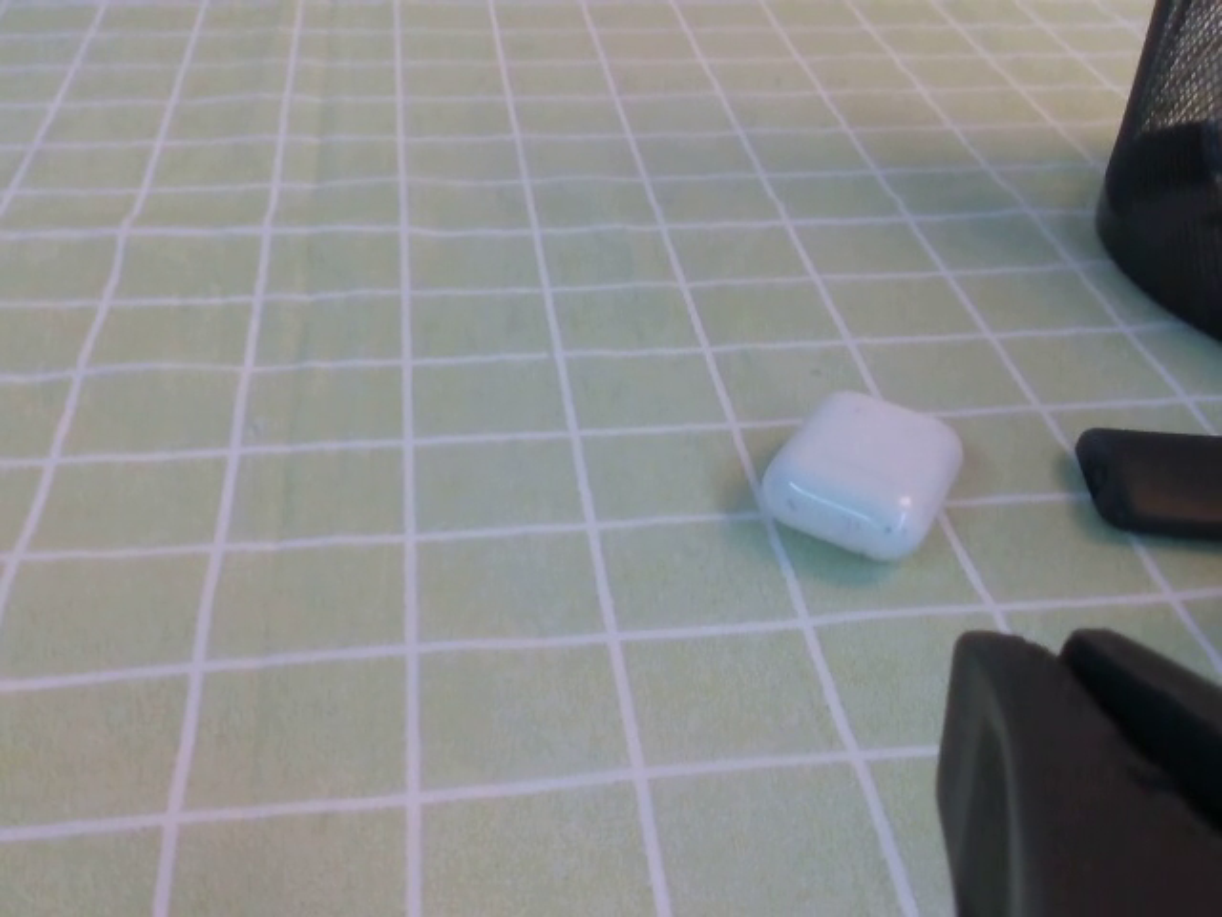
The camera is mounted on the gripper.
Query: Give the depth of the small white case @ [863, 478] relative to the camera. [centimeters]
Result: 29.8 cm
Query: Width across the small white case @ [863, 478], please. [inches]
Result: 1.7 in
